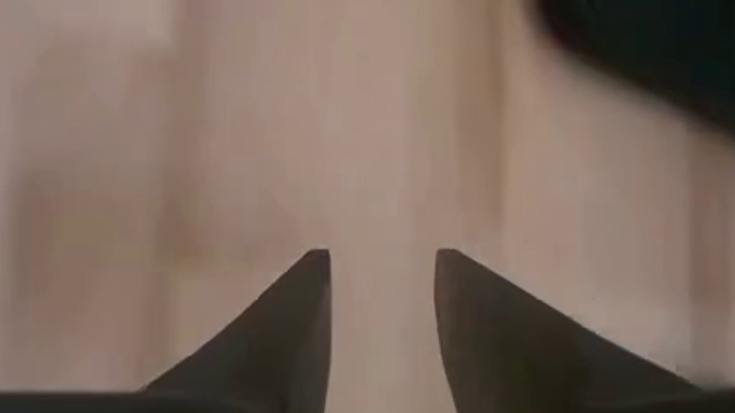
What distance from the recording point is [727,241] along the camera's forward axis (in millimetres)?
294

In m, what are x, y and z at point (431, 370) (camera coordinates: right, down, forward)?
(0.024, 0.064, 0.227)

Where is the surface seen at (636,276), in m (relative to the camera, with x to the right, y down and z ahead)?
(0.124, 0.032, 0.270)

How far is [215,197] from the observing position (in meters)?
0.195

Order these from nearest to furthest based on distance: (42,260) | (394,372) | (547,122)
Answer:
(42,260)
(394,372)
(547,122)

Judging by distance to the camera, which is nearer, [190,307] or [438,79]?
[190,307]

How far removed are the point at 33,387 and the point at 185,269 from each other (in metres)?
0.057

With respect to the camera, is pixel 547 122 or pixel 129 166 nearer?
pixel 129 166

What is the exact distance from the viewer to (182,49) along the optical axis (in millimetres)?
191

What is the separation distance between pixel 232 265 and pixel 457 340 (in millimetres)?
121

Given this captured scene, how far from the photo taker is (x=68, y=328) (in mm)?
176

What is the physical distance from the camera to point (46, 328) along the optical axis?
0.569 ft

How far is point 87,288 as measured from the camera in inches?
7.02

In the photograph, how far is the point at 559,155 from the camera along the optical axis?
254mm

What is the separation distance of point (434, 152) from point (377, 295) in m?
0.061

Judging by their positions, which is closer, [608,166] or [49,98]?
[49,98]

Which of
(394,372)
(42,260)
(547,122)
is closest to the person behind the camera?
(42,260)

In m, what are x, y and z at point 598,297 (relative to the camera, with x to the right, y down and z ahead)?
(0.103, 0.040, 0.261)

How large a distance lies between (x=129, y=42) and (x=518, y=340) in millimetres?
166

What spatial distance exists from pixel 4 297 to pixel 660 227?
27.3cm

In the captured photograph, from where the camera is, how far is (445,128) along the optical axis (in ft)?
0.759

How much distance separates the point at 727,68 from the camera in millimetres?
268

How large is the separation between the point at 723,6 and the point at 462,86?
142 millimetres
